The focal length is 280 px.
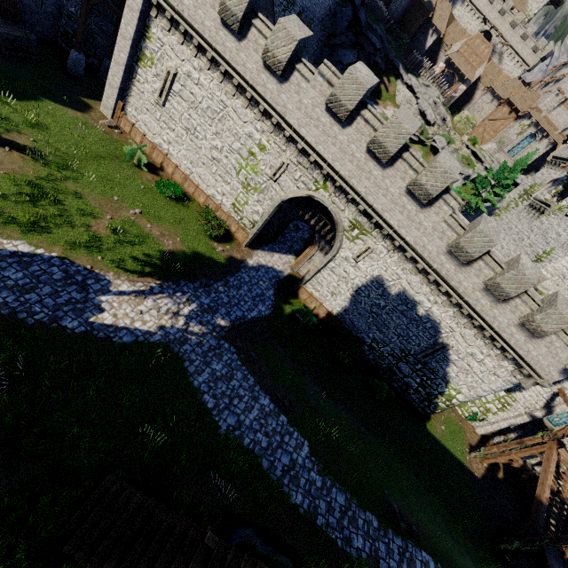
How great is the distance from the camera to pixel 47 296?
1114 cm

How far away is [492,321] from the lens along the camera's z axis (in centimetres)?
1684

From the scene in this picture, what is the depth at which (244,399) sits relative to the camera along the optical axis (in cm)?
1306

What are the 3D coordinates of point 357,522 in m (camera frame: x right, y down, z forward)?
(2.97, 9.67, 11.52)

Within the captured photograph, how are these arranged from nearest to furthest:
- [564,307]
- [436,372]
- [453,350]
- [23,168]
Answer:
[23,168] → [564,307] → [453,350] → [436,372]

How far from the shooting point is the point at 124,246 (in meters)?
14.7

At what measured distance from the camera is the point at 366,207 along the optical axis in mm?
16438

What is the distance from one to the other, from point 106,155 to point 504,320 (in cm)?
2594

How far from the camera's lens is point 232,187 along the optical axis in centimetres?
1936

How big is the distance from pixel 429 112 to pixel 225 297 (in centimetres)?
4559

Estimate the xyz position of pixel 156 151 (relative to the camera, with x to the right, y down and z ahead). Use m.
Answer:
(-8.93, -9.31, 19.92)

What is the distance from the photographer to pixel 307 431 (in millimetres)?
13531

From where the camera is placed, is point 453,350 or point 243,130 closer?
point 243,130

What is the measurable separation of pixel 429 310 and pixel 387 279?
3362 millimetres

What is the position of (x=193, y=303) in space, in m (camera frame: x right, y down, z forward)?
(-4.84, 1.02, 15.25)

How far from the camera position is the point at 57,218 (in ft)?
42.7

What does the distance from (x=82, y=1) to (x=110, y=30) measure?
134 inches

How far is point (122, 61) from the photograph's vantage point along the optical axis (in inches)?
690

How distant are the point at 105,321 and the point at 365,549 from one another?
13.7 meters

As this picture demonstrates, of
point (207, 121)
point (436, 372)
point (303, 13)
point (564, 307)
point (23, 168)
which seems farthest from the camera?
point (303, 13)

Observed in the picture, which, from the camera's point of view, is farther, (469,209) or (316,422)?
(469,209)

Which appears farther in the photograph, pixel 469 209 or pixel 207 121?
pixel 469 209

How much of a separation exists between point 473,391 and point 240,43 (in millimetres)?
26038
